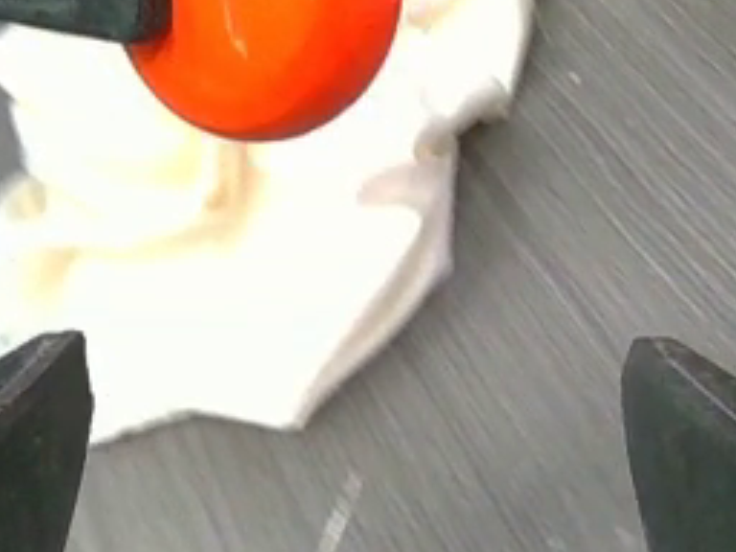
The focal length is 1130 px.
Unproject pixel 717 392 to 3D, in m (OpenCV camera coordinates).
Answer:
(0.036, 0.012, 0.118)

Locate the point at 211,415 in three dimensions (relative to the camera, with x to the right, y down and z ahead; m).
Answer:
(-0.059, 0.052, 0.428)

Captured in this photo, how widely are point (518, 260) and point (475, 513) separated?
0.104 metres

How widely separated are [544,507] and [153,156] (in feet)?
0.643

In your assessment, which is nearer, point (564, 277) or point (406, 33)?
point (564, 277)

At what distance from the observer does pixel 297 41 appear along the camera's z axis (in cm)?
14.9

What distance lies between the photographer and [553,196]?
17.80 inches

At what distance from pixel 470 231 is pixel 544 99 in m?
0.075

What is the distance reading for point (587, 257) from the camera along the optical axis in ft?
1.419

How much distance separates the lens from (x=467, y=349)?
421mm

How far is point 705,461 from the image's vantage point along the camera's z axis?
0.115 metres

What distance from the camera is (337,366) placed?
1.342ft

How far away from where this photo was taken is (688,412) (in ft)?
0.398

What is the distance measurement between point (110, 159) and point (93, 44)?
0.049 m

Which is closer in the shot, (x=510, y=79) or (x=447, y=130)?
(x=447, y=130)

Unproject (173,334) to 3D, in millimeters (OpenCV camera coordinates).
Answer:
(-71, 21, 419)

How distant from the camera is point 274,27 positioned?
0.488 feet

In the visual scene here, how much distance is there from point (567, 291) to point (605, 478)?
0.250ft

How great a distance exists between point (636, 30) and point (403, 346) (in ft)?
0.603

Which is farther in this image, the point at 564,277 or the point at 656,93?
the point at 656,93

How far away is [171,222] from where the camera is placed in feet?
1.366
